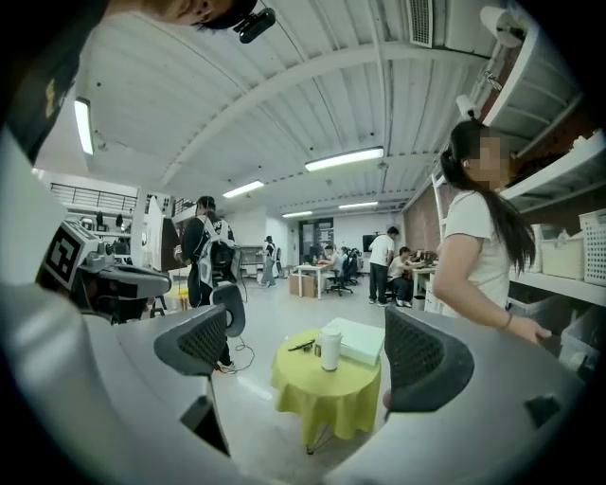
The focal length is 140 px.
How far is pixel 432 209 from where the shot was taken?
8.310ft

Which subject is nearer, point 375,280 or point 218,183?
point 375,280

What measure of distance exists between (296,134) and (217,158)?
1.594m

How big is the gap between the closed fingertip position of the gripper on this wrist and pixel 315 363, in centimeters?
67.7

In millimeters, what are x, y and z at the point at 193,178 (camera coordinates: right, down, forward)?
(-2636, -1417, 2783)

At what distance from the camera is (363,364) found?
48.4cm

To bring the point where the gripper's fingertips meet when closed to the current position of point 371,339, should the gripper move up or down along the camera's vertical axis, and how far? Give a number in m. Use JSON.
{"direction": "down", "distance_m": 0.465}

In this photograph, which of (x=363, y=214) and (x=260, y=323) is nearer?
(x=260, y=323)

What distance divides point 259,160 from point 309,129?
1190 millimetres

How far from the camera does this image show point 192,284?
90.7 centimetres

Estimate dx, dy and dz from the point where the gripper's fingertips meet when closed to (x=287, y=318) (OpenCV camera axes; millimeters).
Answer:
(-268, 1342, 2136)

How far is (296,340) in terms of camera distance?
0.714 metres

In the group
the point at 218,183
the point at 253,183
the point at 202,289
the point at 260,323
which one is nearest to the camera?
the point at 202,289

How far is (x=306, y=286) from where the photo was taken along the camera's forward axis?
331.0cm

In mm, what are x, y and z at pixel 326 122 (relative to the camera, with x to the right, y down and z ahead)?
(319, -1608, 1665)

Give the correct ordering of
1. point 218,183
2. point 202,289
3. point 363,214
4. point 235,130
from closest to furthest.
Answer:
point 202,289 < point 235,130 < point 218,183 < point 363,214

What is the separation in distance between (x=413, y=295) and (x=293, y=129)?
3.489 meters

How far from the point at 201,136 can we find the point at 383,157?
3149 millimetres

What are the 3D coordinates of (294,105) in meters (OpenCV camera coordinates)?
(-0.116, -1.629, 1.384)

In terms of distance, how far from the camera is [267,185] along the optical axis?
3.612m

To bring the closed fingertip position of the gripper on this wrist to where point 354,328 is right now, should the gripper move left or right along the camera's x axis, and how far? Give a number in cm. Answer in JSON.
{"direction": "right", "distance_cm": 30.4}

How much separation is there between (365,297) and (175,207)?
1009.1 cm

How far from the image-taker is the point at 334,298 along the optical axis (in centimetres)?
311.2

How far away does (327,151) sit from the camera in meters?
2.304

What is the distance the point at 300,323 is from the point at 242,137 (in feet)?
10.164

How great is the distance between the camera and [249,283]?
14.506 ft

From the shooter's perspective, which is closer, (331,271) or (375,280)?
(375,280)
